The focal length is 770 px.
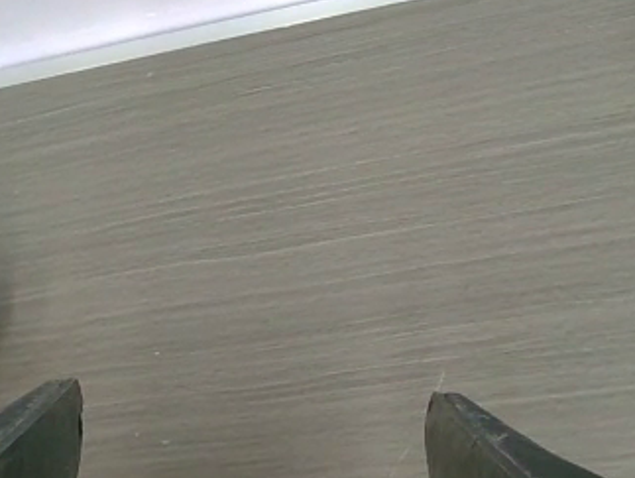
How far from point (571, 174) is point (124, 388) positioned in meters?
0.334

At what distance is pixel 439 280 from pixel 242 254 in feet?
0.456

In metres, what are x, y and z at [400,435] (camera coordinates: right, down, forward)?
(0.050, 0.121, 0.468)

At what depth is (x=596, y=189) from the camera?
51.9cm

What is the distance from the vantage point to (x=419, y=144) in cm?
56.2

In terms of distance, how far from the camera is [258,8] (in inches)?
25.84

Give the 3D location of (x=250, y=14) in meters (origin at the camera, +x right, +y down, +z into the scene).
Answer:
(-0.056, -0.184, 0.655)

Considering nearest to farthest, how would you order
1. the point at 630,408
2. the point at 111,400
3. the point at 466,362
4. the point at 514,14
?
the point at 630,408 < the point at 466,362 < the point at 111,400 < the point at 514,14

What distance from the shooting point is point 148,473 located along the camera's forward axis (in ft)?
1.596

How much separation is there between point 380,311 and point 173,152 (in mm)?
214

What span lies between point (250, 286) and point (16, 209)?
0.216 m

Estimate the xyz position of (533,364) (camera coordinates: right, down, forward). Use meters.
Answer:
(0.131, 0.077, 0.473)

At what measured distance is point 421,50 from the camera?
0.600 meters

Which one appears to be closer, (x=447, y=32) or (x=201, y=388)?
(x=201, y=388)

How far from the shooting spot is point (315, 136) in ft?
1.912

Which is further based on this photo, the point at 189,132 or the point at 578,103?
the point at 189,132

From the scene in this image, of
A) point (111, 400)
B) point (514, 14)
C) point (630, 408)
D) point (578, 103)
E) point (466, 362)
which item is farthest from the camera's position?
point (514, 14)

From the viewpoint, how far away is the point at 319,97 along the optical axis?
599mm

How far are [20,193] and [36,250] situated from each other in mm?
59

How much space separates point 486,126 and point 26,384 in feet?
1.229

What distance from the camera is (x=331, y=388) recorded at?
49.0 cm

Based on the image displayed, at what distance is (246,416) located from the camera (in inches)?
19.38
